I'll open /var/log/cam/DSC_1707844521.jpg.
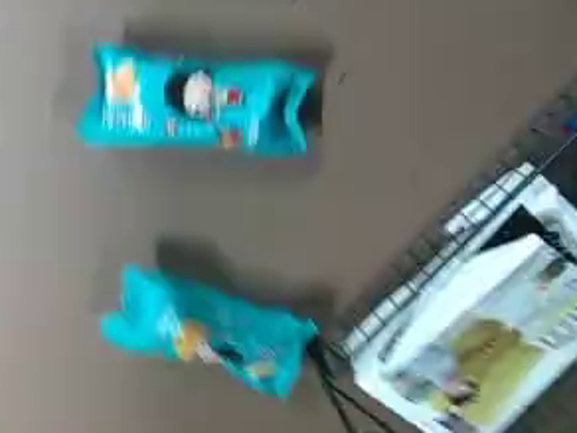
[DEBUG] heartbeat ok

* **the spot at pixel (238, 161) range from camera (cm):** 46
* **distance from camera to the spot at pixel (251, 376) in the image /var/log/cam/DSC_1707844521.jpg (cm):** 48
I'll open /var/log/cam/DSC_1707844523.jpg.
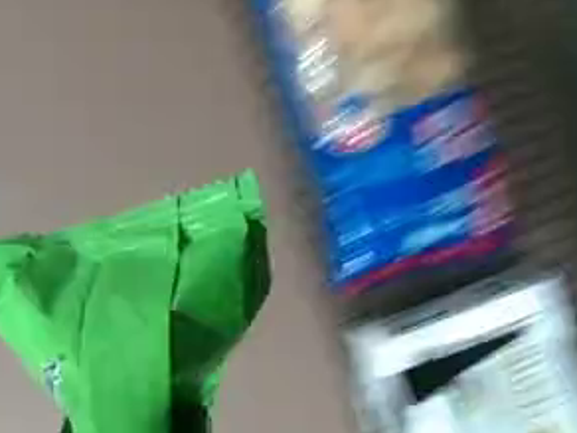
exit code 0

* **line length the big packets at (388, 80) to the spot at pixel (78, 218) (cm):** 18
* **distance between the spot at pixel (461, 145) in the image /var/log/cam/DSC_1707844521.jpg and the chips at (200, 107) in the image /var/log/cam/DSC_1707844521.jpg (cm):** 17
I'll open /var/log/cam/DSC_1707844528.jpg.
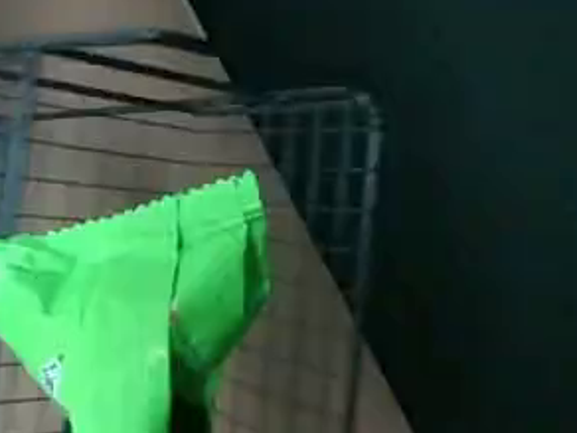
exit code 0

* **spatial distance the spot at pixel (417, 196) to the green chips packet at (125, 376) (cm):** 61
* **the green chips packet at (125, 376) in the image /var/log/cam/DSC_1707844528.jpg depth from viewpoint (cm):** 13
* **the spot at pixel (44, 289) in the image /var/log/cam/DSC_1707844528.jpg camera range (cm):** 15
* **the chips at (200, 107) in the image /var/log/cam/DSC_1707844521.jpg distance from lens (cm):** 41
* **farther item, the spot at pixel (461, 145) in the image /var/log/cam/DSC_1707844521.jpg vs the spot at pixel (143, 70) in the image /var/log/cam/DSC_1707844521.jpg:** spot at pixel (461, 145) in the image /var/log/cam/DSC_1707844521.jpg
